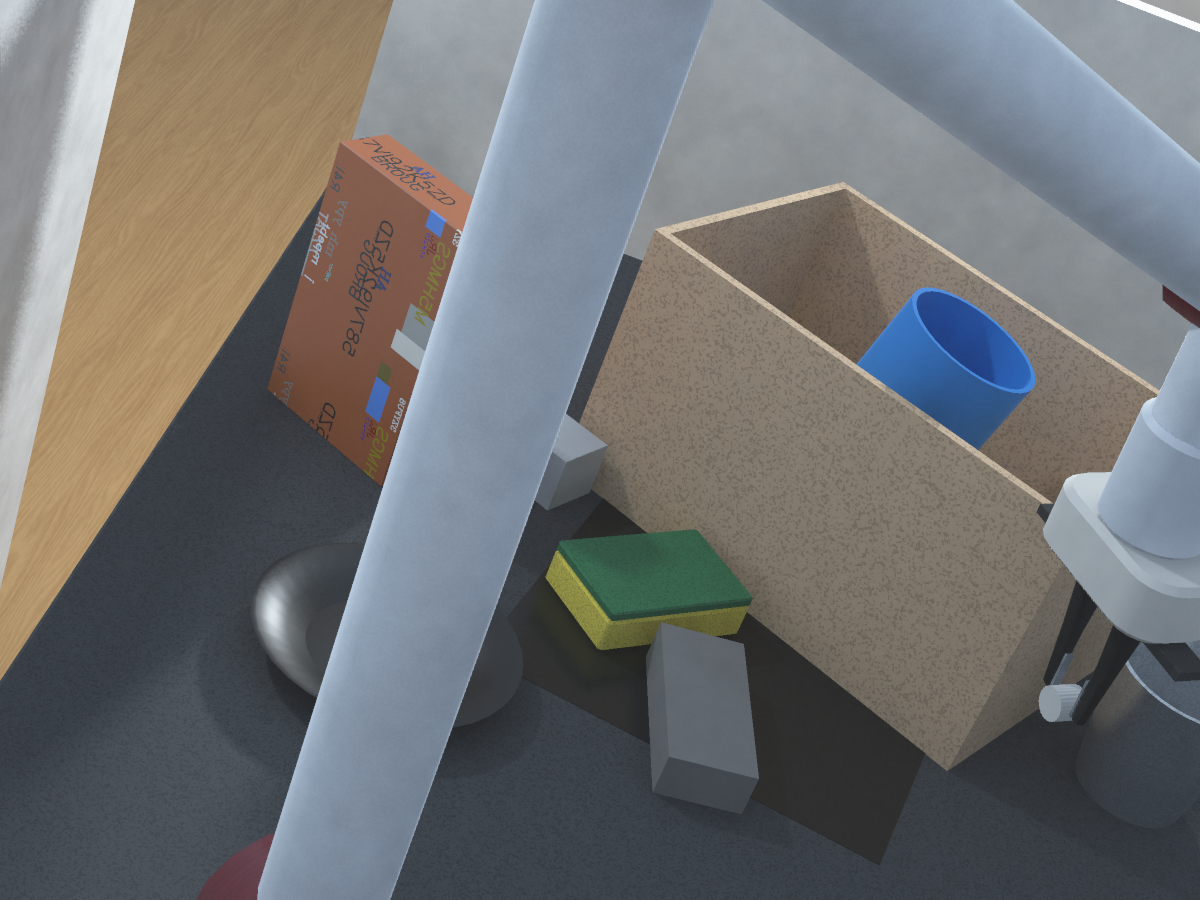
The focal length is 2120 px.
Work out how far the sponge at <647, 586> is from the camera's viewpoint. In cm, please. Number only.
117.0
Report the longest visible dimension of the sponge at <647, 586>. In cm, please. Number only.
10.5
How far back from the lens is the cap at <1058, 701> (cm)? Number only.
103.5
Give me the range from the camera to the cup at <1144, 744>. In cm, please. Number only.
115.3
